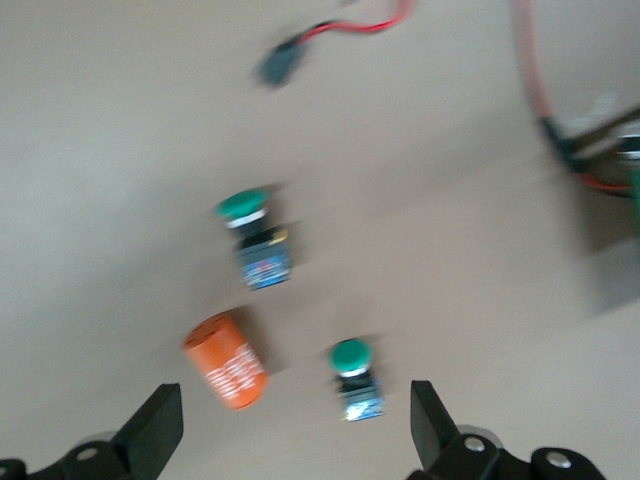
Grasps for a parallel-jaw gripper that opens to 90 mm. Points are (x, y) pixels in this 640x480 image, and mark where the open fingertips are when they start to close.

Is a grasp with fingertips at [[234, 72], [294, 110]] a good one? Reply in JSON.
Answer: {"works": false, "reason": "misses"}

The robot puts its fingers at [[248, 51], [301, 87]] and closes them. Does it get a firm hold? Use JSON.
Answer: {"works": true}

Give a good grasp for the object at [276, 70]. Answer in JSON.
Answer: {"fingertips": [[259, 42], [304, 74]]}

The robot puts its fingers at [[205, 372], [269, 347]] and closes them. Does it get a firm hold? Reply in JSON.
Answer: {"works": true}

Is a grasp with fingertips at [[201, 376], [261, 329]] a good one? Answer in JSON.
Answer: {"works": true}

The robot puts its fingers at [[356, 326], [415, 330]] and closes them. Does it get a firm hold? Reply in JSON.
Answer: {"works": false, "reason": "misses"}

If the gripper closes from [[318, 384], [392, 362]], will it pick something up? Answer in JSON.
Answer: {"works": true}

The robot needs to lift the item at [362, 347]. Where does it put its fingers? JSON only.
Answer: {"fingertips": [[327, 380], [383, 367]]}

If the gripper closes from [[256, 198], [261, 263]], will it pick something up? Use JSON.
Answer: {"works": false, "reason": "too_narrow"}

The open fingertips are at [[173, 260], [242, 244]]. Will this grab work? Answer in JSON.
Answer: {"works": false, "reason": "finger_hits_object"}

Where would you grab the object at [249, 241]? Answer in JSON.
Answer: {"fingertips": [[226, 244], [296, 226]]}

